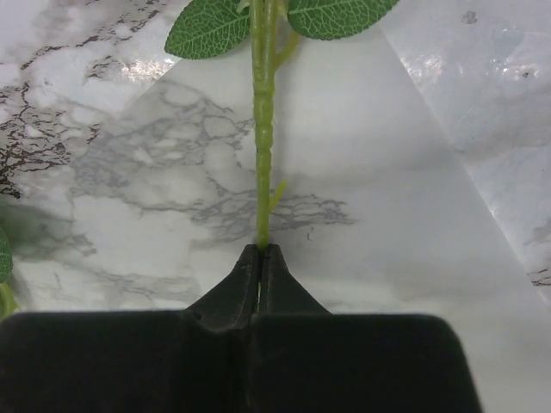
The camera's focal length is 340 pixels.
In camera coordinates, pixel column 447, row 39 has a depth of 4.5 inches.
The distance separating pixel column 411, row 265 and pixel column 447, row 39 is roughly 3.5 inches.
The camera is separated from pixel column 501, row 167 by 5.0 inches.
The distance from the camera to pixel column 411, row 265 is 5.8 inches.
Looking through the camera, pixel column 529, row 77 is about 4.5 inches away.
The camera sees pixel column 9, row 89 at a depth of 5.4 inches.
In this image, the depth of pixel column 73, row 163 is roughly 5.7 inches.
